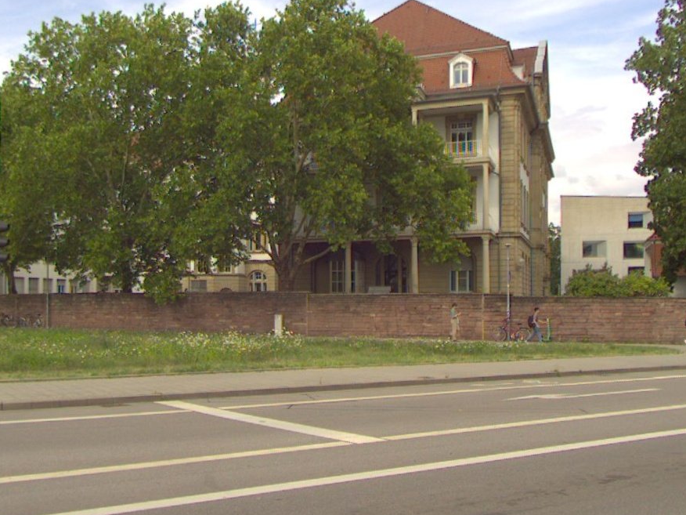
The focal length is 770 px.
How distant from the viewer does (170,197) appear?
3925cm

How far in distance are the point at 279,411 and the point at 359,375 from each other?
6046mm

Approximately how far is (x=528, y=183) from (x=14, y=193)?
1547 inches

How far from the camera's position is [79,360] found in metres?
18.2

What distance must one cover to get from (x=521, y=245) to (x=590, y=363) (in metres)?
35.6

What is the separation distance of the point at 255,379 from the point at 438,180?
29302mm

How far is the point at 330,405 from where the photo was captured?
1287cm

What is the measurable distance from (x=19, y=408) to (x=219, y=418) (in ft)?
11.9

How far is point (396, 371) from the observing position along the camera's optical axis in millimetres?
18747

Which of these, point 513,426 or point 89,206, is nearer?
point 513,426

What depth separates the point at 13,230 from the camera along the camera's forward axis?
44.7 metres

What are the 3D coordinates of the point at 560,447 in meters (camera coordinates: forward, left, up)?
(8.91, -2.40, -2.05)

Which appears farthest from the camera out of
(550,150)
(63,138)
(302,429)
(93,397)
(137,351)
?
(550,150)

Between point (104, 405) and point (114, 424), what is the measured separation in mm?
2503

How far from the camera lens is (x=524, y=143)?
6253 centimetres

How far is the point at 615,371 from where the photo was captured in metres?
21.1

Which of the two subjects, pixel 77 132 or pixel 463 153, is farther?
pixel 463 153

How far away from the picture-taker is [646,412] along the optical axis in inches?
483

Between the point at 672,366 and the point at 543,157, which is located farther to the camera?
the point at 543,157

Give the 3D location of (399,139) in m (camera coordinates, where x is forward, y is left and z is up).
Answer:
(40.69, -2.82, 5.77)

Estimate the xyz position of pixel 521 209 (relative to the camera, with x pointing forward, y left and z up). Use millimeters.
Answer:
(59838, -13138, 3377)

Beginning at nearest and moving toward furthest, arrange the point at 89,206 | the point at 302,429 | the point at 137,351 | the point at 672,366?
the point at 302,429 < the point at 137,351 < the point at 672,366 < the point at 89,206

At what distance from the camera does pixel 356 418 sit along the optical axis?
36.6ft
